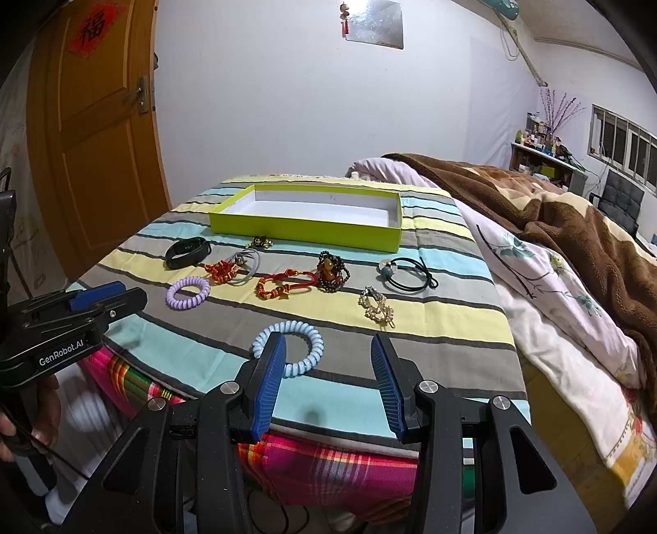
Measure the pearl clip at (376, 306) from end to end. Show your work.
Real size: about 3.9 cm
Edges: (359, 295), (393, 318)
Size in the image = sqrt((393 - 359)^2 + (318 - 295)^2) = 41 px
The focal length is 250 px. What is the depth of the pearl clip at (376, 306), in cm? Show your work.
Depth = focal length * real size / size in the image = 250 * 3.9 / 41 = 23.8 cm
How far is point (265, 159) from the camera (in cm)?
133.7
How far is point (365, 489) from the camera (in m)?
0.11
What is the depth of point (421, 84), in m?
1.23
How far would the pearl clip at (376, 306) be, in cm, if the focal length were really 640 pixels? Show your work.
Depth = focal length * real size / size in the image = 640 * 3.9 / 41 = 60.9 cm
